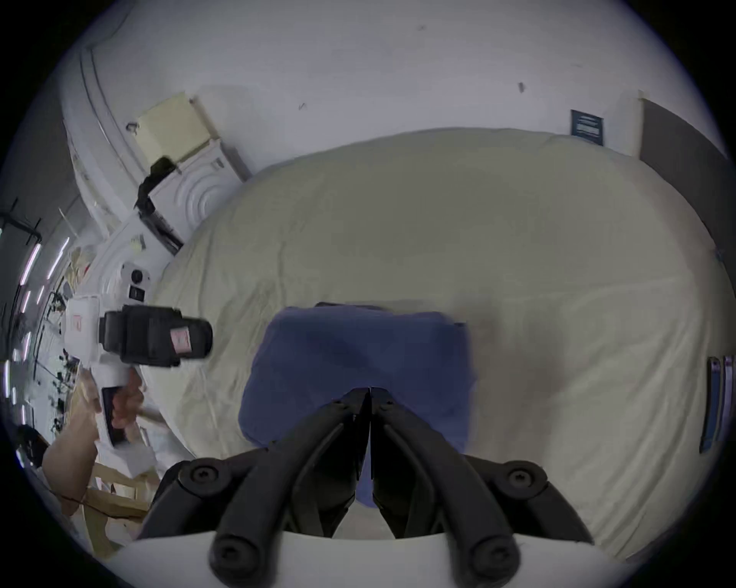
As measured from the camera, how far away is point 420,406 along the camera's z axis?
0.176 metres

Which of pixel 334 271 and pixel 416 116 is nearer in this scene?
pixel 334 271

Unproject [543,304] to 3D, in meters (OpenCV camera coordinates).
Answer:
(0.187, 0.011, 0.184)

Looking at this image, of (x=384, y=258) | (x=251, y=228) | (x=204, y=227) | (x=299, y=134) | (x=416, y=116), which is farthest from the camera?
(x=299, y=134)

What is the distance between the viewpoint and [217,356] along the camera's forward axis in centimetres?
28.5

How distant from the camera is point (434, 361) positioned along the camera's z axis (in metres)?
0.186

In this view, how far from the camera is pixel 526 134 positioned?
1.568 feet

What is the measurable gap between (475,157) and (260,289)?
0.552m

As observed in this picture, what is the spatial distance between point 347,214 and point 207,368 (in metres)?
0.368

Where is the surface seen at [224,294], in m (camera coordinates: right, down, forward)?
(-0.288, 0.000, 0.374)

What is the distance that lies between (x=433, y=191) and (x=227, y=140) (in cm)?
149.1

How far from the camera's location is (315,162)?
2.498 ft

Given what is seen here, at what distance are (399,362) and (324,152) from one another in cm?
102.7

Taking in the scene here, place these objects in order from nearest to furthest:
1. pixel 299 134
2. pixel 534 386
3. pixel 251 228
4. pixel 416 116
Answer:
pixel 534 386 < pixel 251 228 < pixel 416 116 < pixel 299 134

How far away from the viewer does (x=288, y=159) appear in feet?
3.478

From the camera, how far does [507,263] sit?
227mm

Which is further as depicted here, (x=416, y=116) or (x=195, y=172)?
(x=195, y=172)

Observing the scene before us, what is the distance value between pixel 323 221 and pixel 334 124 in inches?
31.50

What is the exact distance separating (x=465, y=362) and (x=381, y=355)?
7.8 cm

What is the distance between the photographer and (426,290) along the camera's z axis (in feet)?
0.789

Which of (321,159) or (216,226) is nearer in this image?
(216,226)

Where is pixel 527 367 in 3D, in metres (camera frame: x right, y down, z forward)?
(0.147, 0.067, 0.159)

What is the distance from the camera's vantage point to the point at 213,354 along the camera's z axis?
290 mm
